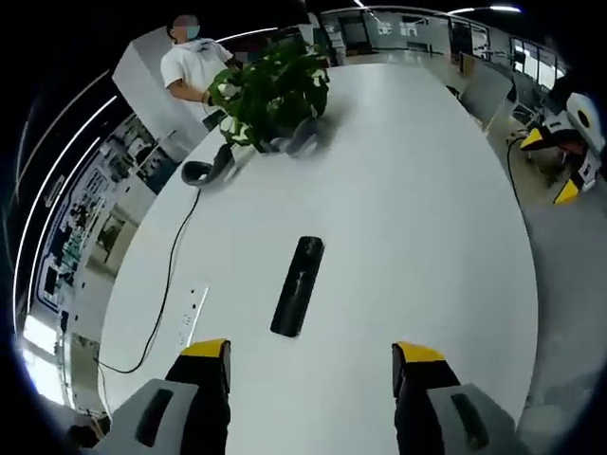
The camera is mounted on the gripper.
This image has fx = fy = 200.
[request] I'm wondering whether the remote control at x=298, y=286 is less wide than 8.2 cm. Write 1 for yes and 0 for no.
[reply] 1
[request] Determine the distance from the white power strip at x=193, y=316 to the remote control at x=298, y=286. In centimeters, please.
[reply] 22.0 cm
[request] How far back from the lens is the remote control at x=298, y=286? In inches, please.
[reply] 10.8 in
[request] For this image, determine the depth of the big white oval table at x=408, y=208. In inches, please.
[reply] 11.6 in
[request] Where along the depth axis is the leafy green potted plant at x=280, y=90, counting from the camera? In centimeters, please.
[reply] 36.8 cm
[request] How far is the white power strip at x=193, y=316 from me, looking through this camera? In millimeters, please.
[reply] 307 mm
